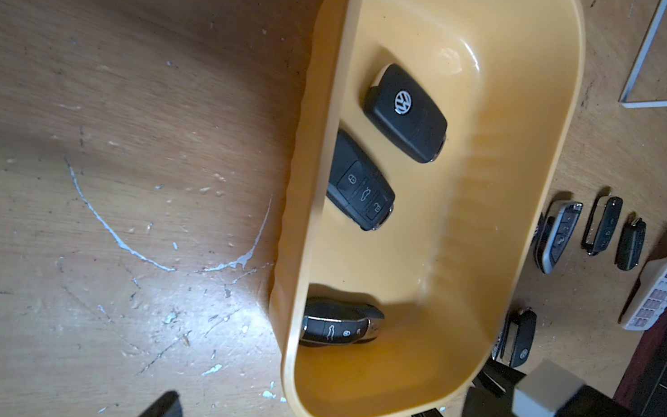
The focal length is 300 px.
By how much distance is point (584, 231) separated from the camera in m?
0.395

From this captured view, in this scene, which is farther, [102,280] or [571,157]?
[571,157]

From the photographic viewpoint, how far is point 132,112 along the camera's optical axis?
5.72 inches

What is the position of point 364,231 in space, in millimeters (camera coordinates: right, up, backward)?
(23, -17, -229)

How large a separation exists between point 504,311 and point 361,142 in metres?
0.151

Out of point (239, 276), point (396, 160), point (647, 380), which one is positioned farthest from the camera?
point (647, 380)

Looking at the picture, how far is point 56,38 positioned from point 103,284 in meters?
0.108

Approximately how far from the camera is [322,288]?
0.722 ft

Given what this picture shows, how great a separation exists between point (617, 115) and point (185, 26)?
1.475ft

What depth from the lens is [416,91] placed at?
0.204 m

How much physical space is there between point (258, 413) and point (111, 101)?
212mm

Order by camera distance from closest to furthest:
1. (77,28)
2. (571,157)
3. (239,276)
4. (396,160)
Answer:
(77,28) < (239,276) < (396,160) < (571,157)

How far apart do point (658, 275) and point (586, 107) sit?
0.364 meters

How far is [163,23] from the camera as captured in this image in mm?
145

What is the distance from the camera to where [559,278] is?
393 millimetres

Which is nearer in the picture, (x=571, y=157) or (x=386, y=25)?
(x=386, y=25)

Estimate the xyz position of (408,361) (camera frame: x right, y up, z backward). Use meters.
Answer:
(0.059, -0.113, -0.233)

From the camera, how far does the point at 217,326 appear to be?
0.613 ft

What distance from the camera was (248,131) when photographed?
0.568ft

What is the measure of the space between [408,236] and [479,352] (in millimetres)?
95

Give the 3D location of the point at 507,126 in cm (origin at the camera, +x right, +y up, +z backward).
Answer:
(12.5, 5.4, -23.1)

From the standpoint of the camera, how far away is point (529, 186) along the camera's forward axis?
21.6 centimetres
